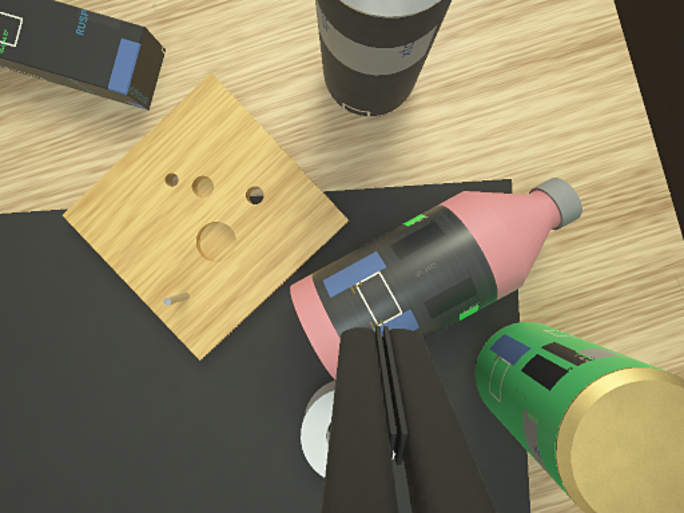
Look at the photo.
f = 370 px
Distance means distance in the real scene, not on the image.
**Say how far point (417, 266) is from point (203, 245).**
15 cm

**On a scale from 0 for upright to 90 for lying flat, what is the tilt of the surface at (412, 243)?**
48°

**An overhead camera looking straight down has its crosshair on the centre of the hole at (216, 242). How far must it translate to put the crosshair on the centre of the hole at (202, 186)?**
4 cm

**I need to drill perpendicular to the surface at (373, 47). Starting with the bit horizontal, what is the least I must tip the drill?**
0°

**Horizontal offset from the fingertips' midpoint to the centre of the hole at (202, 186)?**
12 cm

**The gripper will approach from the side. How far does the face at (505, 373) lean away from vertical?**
0°

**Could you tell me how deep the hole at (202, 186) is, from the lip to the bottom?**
1 cm

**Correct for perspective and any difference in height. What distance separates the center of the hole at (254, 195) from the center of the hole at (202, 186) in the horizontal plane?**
4 cm

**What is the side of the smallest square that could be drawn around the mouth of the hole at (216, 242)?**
3 cm

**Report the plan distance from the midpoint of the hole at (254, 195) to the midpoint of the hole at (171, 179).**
6 cm

